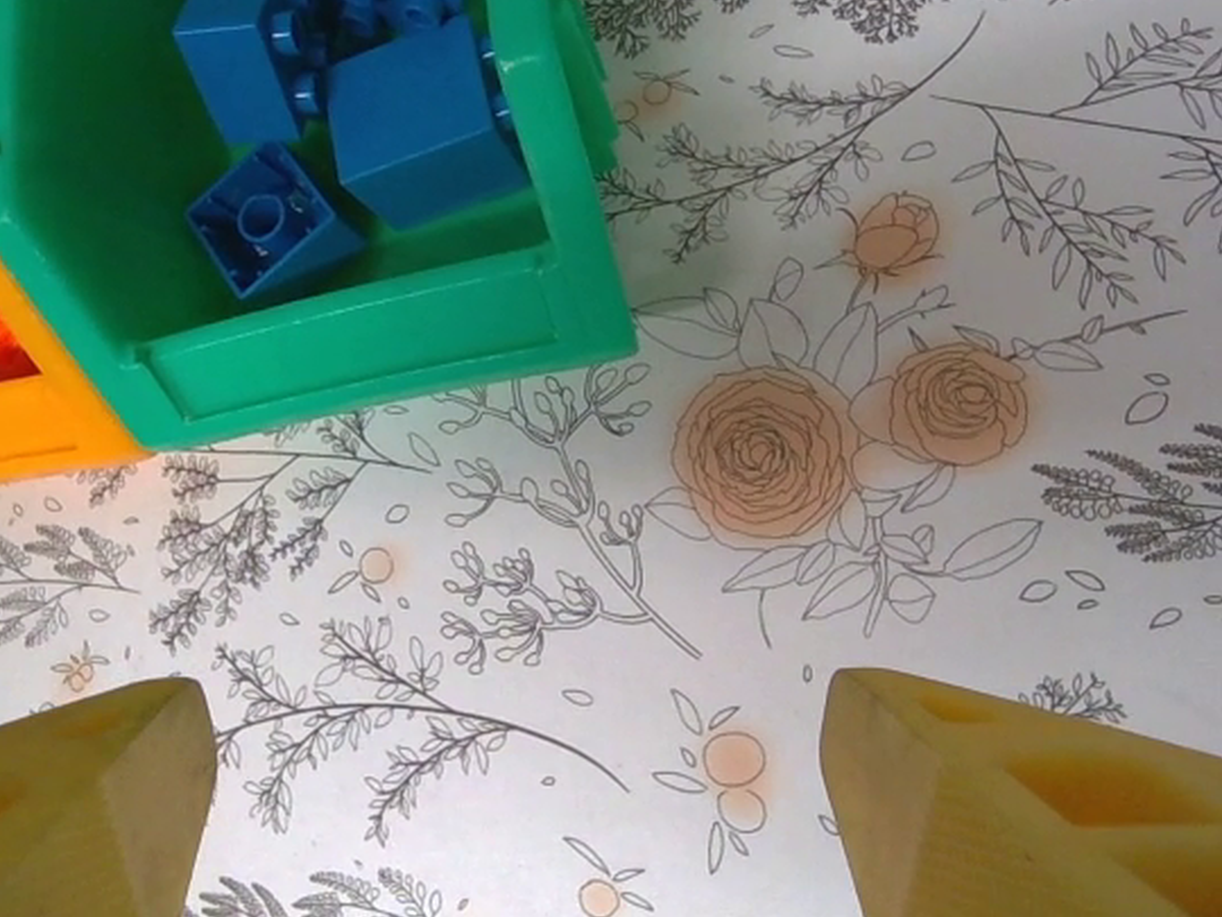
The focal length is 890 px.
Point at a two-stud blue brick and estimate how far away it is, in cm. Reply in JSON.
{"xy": [270, 232], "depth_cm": 22.8}
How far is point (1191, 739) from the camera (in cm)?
16.2
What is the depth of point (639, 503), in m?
0.203
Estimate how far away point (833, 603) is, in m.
0.186
